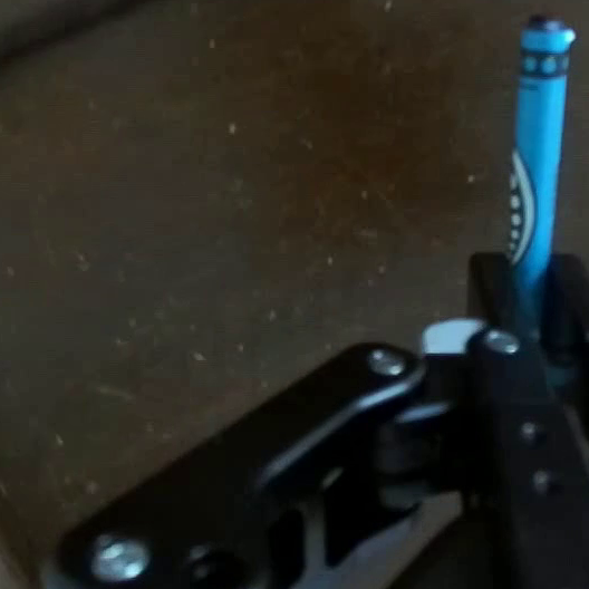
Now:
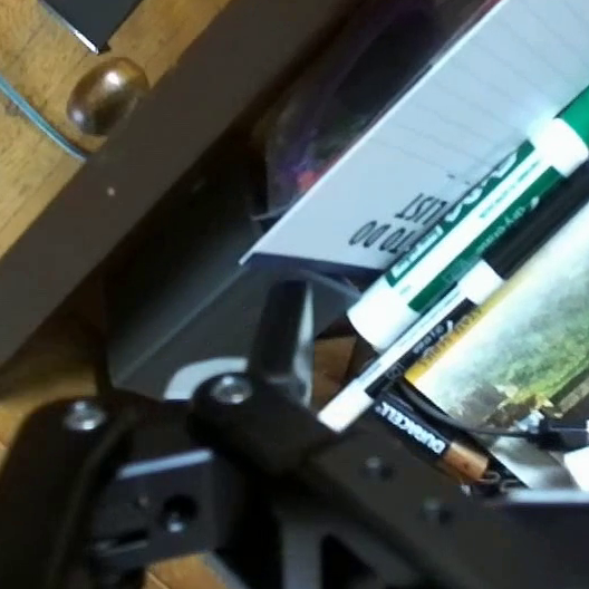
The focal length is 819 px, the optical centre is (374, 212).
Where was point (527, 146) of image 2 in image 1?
out of view
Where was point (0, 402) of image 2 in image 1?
out of view
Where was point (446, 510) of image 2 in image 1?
on the gripper
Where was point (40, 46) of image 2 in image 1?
out of view
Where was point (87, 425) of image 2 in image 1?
on the gripper
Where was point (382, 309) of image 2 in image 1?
out of view
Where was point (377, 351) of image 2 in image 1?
out of view
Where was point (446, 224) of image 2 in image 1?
out of view
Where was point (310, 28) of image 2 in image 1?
out of view
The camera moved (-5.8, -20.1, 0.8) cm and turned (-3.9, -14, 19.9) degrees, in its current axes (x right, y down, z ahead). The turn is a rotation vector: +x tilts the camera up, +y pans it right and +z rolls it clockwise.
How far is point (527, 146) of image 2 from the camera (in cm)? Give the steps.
Same point in image 1: out of view, so can't triangulate
Depth by eye: about 25.3 cm
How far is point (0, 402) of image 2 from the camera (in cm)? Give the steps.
Same point in image 1: out of view, so can't triangulate
Depth by eye: about 24.7 cm
